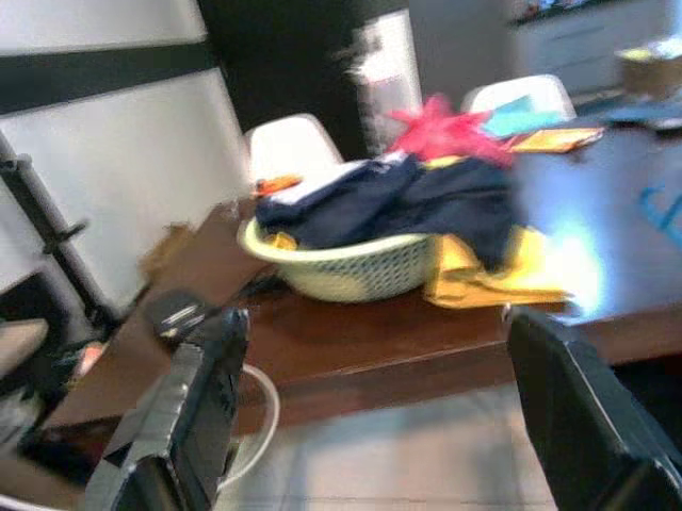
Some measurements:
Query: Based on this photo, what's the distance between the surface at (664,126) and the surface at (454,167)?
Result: Approximately 52.3 centimeters.
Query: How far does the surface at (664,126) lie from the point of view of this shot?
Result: Around 73.0 centimeters.
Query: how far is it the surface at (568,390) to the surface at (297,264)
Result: Roughly 35.7 centimeters in a straight line.
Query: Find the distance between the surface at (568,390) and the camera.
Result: The depth is 7.8 centimeters.
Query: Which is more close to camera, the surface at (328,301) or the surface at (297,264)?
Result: That's the surface at (297,264).
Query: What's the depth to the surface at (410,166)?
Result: It's roughly 48.6 centimeters from the lens.
